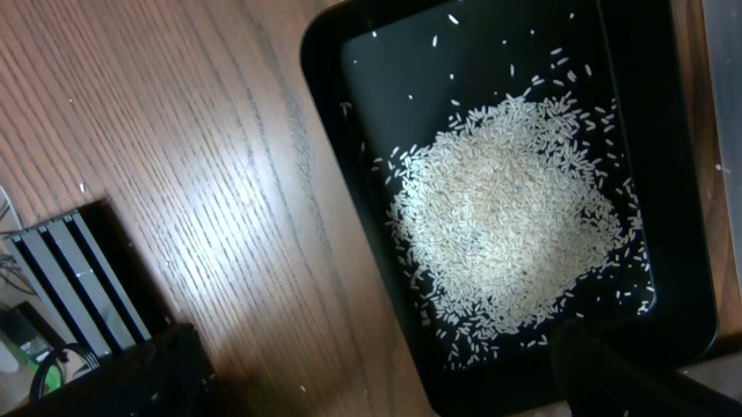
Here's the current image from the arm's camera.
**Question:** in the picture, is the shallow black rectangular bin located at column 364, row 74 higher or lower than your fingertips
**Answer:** Higher.

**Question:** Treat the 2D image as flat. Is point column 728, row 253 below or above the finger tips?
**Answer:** Above.

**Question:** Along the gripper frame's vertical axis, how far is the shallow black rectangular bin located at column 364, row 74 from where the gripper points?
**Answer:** 4.5 centimeters up.

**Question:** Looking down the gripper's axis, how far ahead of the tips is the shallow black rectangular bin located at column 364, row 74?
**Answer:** 17.5 centimeters.

